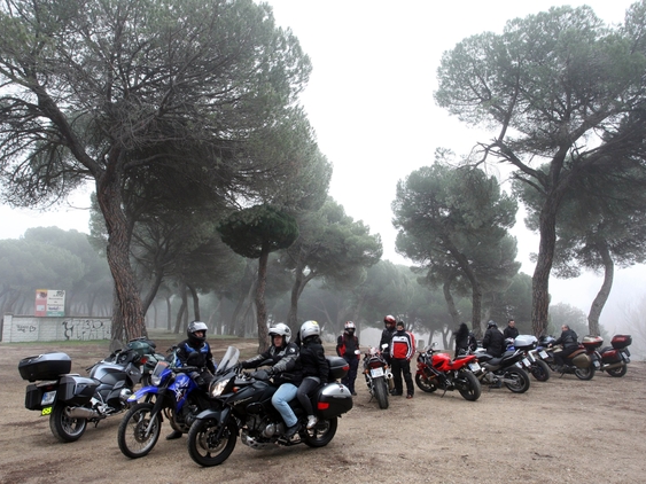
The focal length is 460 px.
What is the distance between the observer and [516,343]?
953 cm

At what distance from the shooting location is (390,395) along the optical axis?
8.72m

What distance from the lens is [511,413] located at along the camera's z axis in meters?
6.86

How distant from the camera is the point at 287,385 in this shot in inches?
183

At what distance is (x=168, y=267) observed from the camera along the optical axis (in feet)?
84.7

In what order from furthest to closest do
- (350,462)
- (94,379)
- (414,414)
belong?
(414,414) > (94,379) > (350,462)

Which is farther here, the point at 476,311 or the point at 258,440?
the point at 476,311

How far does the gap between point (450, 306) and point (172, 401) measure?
890 inches

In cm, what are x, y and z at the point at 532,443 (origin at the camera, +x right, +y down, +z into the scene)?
(229, 220, 509)

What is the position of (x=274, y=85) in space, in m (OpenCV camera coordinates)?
(-1.40, -4.54, 13.38)

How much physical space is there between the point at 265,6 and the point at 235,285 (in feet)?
81.3

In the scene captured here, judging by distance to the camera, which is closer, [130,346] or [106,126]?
[130,346]

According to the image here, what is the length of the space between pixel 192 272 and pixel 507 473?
23.7 m

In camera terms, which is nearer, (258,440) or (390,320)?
(258,440)

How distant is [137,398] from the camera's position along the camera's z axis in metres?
4.52

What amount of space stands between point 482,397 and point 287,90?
1000 cm

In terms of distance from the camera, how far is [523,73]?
15.3 metres

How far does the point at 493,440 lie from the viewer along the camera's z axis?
5.17m

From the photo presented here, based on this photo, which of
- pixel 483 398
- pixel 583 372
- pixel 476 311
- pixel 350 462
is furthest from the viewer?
pixel 476 311

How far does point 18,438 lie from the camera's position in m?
5.44

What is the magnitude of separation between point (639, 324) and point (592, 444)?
50295 mm

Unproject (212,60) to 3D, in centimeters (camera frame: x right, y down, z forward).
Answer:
(-274, -451, 1142)

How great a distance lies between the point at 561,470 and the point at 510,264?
977 inches
